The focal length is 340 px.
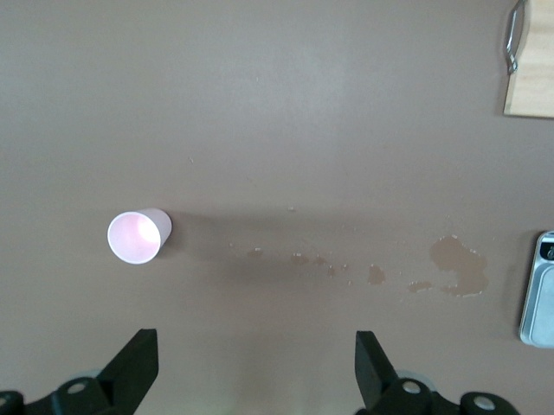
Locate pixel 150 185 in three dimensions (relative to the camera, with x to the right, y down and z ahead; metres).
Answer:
(-0.211, -0.042, 0.546)

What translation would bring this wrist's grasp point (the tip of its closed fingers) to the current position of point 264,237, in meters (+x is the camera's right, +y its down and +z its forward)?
(-0.015, -0.019, 0.397)

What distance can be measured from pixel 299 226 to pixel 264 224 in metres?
0.057

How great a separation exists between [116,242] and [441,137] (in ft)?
1.694

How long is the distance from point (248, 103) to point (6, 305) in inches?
21.98

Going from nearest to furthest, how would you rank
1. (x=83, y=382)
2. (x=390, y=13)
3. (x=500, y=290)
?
(x=83, y=382) < (x=390, y=13) < (x=500, y=290)

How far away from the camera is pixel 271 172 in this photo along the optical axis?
1.764ft

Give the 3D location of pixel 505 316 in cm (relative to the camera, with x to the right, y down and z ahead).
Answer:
(39.9, 18.6, 58.5)

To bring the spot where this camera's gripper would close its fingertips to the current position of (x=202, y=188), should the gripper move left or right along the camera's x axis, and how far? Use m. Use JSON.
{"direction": "left", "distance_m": 0.116}

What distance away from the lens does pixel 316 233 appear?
0.558 meters

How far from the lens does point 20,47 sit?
1.650 feet

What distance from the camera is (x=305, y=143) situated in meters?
0.527

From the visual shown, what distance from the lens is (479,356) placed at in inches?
23.74

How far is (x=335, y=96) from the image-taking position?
20.13 inches

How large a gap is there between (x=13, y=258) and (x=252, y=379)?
1.549 feet

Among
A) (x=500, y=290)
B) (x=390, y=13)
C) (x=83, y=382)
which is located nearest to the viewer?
(x=83, y=382)

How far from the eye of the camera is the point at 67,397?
99 millimetres

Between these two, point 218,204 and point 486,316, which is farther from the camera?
point 486,316

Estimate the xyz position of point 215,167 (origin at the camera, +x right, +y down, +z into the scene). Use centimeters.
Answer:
(-10.3, -7.0, 53.8)

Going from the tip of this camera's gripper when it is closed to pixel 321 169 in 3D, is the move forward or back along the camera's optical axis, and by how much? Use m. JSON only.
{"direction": "forward", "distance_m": 0.371}

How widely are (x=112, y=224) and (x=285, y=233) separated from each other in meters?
0.262

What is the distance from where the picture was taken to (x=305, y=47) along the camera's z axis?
1.630 ft

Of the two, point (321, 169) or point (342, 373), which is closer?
point (321, 169)

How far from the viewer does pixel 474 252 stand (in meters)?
0.561

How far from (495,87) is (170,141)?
20.00 inches

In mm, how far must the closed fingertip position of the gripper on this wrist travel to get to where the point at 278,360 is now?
493

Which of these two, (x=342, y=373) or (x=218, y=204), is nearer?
(x=218, y=204)
